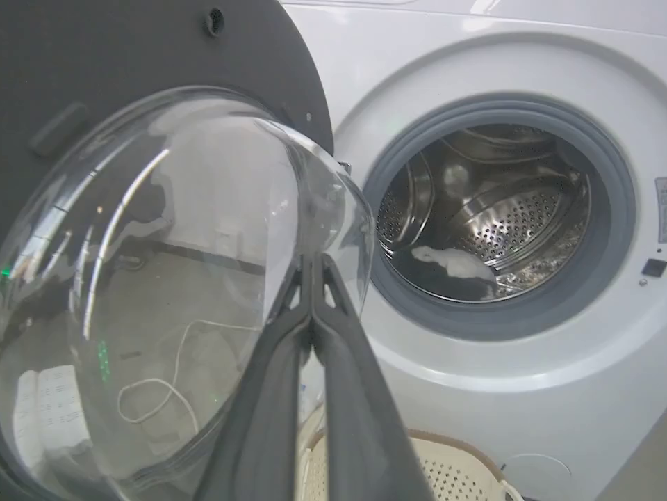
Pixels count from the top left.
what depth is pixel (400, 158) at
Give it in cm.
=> I'd say 44.6 centimeters.
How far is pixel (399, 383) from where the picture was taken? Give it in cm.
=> 56.9 centimeters.
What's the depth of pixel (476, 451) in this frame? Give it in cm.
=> Close to 54.6 centimeters.
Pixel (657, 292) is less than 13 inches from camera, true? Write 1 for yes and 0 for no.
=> 0
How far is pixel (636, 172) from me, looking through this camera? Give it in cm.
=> Maybe 39.0 centimeters.
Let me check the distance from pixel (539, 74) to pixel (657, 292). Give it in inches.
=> Close to 12.3 inches.
